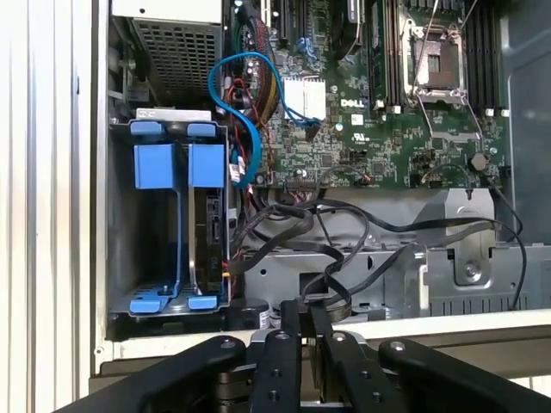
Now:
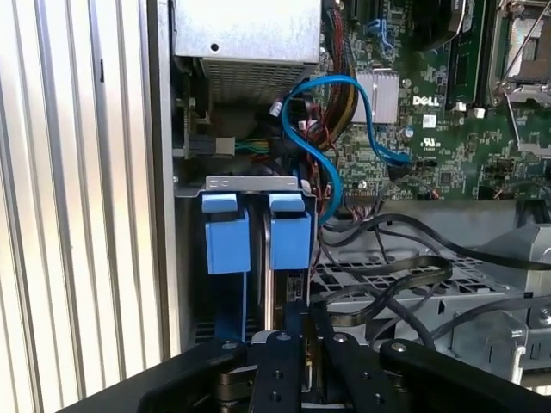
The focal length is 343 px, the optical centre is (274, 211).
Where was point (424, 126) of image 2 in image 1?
[353, 123]
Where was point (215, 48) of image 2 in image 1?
[142, 11]
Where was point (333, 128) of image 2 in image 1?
[262, 110]
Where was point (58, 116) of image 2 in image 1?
[37, 116]
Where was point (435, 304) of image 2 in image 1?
[363, 259]
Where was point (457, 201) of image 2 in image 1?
[393, 190]
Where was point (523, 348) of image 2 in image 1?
[424, 266]
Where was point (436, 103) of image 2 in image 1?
[361, 105]
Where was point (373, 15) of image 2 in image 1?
[299, 36]
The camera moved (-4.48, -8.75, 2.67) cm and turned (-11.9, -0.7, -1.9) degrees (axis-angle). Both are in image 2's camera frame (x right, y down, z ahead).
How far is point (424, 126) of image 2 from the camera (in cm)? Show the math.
Match in image 1: (353, 123)
Lens distortion: small
Without the rotation = (353, 123) rotated by (11.9, 0.7, 1.9) degrees = (368, 44)
Shift in y = 44 − 126 = -82 px
Pixels from centre = 44 − 211 = -167 px
Depth = (focal length × move down − pixels from centre × move ahead) ÷ shift = (343 × (-8.75) − (-167) × 2.67) ÷ (-82) = (-3001.25 − (-445.89)) ÷ (-82) = -2555.36 ÷ (-82) = 31.2 cm
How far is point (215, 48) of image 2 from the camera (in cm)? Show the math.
Match in image 1: (142, 11)
Lens distortion: small
Without the rotation = (142, 11) rotated by (11.9, 0.7, 1.9) degrees = (134, -103)
Shift in y = -103 − 48 = -151 px
Pixels from centre = -103 − 211 = -314 px
Depth = (focal length × move down − pixels from centre × move ahead) ÷ shift = (343 × (-8.75) − (-314) × 2.67) ÷ (-151) = (-3001.25 − (-838.38)) ÷ (-151) = -2162.87 ÷ (-151) = 14.3 cm
